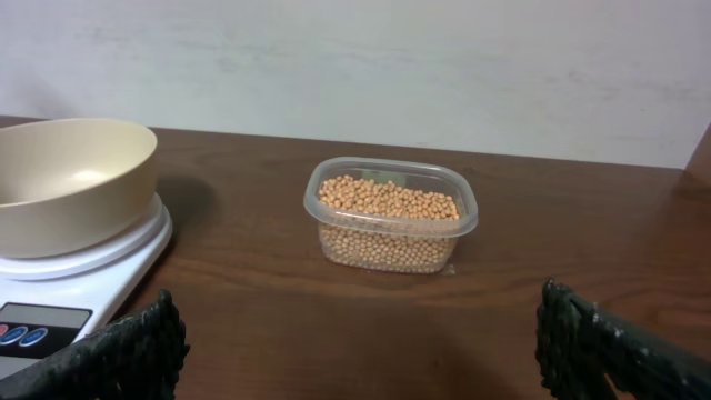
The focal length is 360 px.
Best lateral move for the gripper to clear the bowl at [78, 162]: right.
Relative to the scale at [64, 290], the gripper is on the right.
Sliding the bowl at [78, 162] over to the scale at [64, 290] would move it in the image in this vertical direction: down.
